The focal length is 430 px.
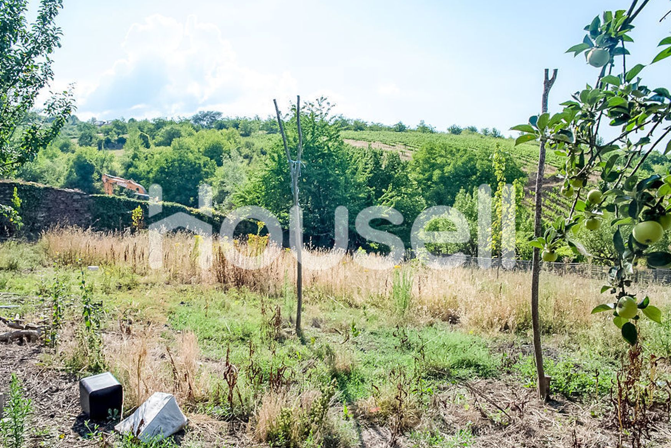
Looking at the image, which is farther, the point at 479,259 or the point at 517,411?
the point at 479,259

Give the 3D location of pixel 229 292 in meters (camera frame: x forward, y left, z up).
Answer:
(6.81, 1.69, -1.10)

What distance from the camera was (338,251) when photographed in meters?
10.5

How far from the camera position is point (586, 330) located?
505 cm

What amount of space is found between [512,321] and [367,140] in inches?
1738

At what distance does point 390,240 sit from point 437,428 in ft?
59.9

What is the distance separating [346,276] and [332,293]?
0.44 meters

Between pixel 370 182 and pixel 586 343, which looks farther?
pixel 370 182

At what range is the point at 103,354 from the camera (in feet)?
11.9

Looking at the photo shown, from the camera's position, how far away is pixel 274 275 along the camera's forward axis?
7404mm

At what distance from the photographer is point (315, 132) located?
18391 mm

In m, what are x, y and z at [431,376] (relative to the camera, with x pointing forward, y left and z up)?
(3.92, -0.87, -1.39)

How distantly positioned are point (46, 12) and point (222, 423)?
4.37 meters

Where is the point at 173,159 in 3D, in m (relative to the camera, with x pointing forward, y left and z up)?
(48.63, 18.45, 7.36)

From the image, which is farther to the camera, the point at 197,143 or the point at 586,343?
the point at 197,143

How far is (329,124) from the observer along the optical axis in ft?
62.8

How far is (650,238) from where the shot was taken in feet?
1.87

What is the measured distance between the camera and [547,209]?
33.4 meters

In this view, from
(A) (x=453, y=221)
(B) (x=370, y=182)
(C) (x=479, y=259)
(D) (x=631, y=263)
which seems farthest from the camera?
(B) (x=370, y=182)

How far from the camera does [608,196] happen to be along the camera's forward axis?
0.70 m

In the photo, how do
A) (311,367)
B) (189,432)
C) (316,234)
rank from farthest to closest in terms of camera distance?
(316,234)
(311,367)
(189,432)

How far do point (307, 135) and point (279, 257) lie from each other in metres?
11.0

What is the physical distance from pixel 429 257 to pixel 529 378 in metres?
7.88
